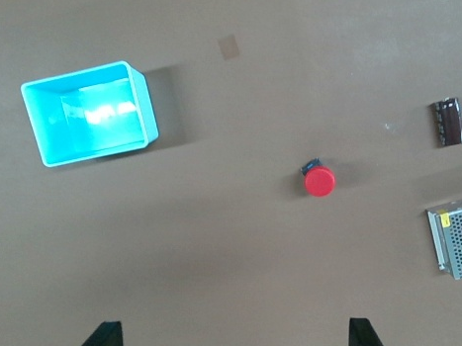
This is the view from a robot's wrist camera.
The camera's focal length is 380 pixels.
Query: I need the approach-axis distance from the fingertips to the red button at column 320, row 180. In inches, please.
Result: The forward distance from the fingertips along the gripper's pointing direction to the red button at column 320, row 180 is 12.6 inches.
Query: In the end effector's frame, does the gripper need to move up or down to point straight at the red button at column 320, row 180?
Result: For pointing at the red button at column 320, row 180, the required vertical shift in the gripper's frame is up.
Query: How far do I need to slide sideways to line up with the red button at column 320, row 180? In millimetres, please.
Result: The side offset from the fingertips to the red button at column 320, row 180 works out to 82 millimetres to the right.
